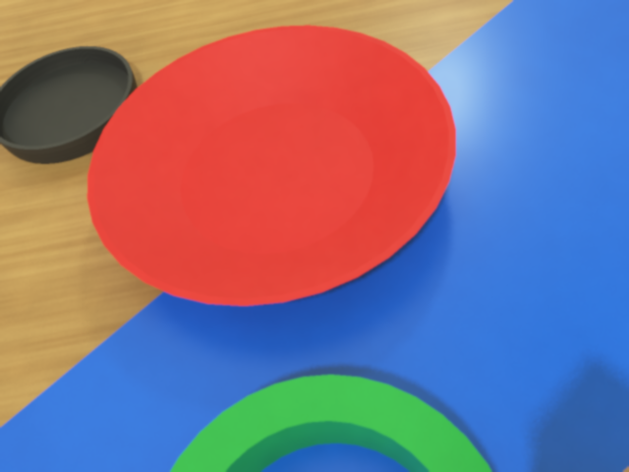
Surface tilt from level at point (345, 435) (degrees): 90
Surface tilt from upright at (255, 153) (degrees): 90
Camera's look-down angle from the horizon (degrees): 54
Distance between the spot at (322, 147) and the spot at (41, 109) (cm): 16.2
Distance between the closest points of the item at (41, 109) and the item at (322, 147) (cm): 1.9
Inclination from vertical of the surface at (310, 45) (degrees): 55
